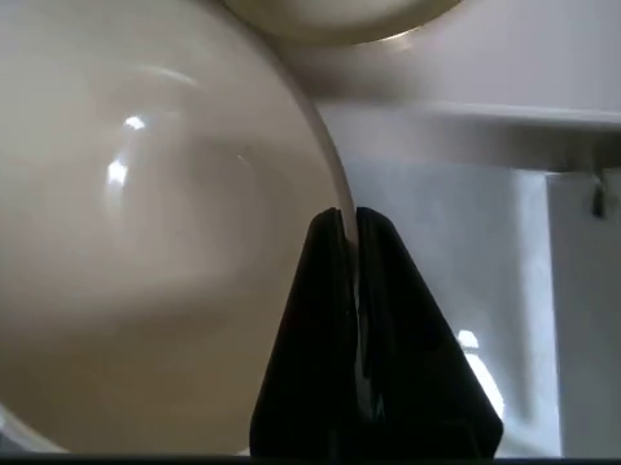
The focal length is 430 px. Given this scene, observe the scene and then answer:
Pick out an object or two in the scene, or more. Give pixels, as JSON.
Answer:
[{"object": "bowl", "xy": [100, 233]}]

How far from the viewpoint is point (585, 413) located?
0.41 meters

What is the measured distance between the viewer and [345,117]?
0.43 metres

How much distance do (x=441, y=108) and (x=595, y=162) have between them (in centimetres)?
14.7

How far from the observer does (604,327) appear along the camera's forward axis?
36.4 cm

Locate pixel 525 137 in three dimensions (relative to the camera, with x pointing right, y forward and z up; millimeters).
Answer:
(207, 400, 91)

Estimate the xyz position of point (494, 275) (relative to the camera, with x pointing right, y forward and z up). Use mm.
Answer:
(248, 563, -58)

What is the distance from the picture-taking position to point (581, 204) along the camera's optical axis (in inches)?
15.60

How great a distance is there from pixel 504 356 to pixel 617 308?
26.8 cm

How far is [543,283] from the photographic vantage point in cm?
55.8

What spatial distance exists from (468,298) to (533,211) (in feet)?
0.47

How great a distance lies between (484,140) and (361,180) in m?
0.21

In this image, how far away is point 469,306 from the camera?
577 mm

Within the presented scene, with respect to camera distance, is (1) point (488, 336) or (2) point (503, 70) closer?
(2) point (503, 70)

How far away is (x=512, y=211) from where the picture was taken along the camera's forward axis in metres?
0.55

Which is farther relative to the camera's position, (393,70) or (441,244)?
(441,244)

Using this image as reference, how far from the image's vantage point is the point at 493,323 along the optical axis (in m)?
0.58

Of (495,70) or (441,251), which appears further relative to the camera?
(441,251)
